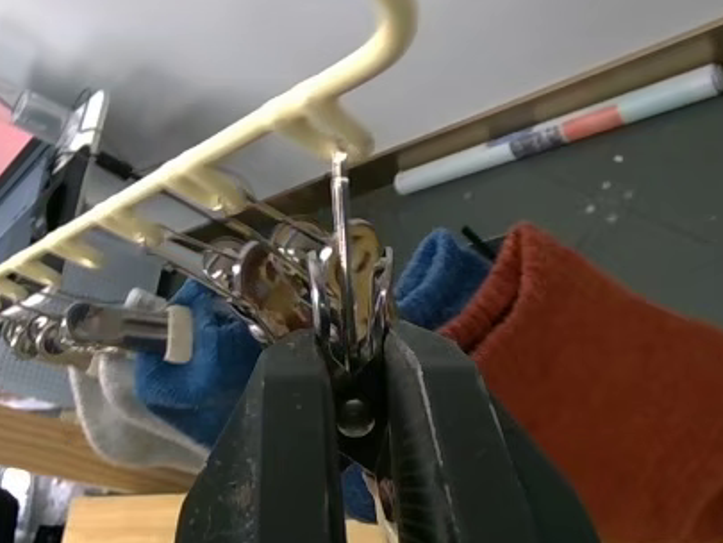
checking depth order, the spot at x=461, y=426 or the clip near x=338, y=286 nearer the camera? The spot at x=461, y=426 is closer.
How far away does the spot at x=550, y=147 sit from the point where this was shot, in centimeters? Somewhere near 124.1 cm.
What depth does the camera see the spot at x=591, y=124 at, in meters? About 1.189 m from the camera.
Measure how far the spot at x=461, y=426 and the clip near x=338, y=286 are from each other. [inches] Somewhere around 1.4 in.
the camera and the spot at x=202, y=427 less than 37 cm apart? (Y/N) Y
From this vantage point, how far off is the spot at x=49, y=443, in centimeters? Roughly 57.4 cm.
